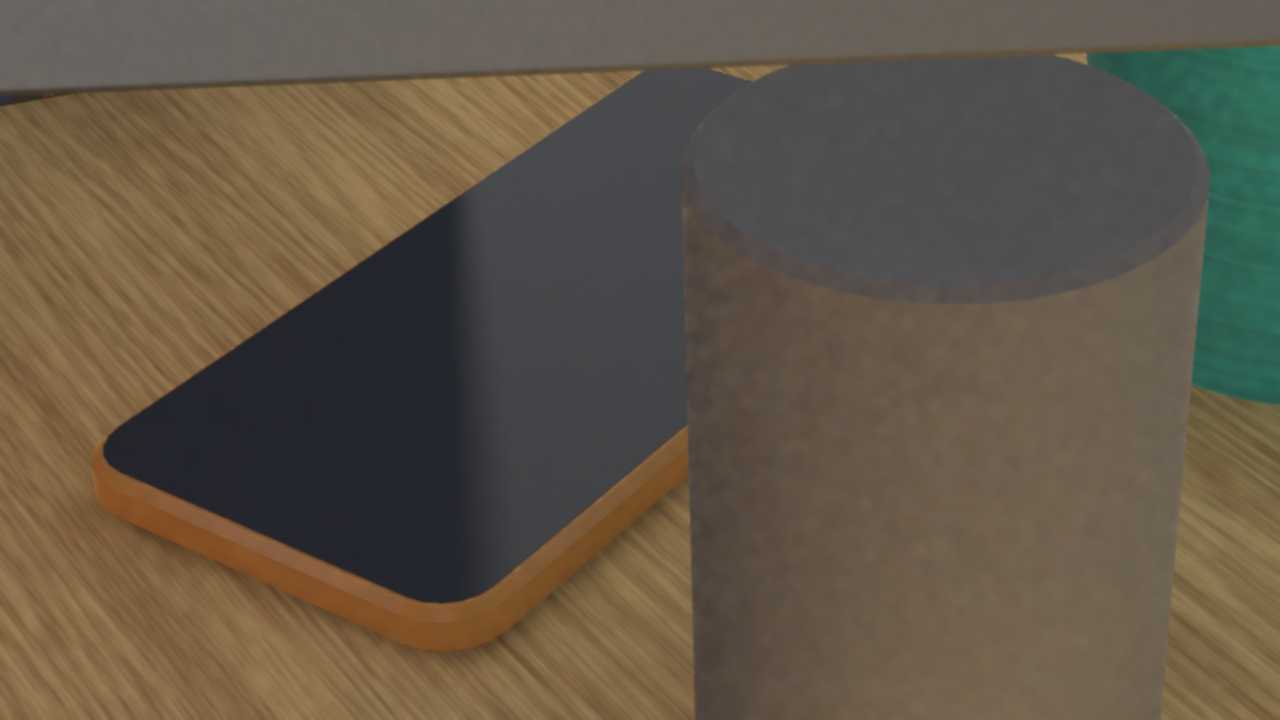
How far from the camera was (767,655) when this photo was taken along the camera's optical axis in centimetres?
33.2

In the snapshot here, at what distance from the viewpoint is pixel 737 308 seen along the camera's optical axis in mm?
309

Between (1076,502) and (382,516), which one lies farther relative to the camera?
(382,516)

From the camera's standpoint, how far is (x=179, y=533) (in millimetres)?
403

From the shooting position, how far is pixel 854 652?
1.060 ft

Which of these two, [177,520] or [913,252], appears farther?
[177,520]

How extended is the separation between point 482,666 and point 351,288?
0.089 m

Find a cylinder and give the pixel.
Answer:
(938, 390)

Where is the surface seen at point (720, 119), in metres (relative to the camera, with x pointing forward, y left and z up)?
(0.327, -0.009, 0.028)

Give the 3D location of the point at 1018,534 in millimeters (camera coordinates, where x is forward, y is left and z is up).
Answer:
(312, -42, -19)

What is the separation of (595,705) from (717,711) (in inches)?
1.22

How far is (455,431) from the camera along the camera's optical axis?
414mm

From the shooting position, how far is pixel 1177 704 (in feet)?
1.216

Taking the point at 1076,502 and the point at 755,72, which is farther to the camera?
the point at 755,72

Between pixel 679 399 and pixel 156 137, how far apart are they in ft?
0.453

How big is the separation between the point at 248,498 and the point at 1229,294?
5.79 inches

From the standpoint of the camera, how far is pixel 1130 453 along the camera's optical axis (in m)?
0.314

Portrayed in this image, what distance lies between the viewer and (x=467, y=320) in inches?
17.31
